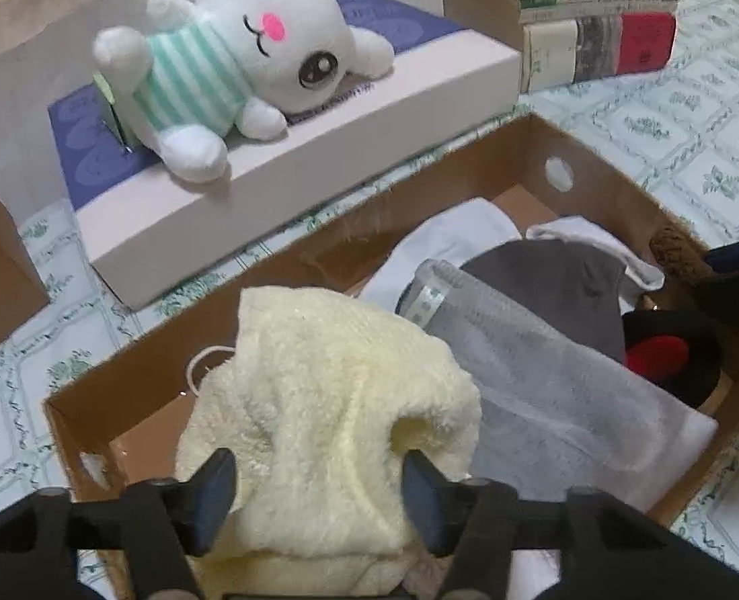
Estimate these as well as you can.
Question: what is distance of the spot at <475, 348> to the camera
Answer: 20.1 cm

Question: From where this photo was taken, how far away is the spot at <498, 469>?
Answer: 20.0 cm

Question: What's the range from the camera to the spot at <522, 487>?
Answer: 19.7 cm

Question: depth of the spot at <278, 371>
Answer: 17.0 cm

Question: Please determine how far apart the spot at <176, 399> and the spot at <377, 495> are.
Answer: 15.8 cm

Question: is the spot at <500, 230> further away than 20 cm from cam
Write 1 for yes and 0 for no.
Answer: 1

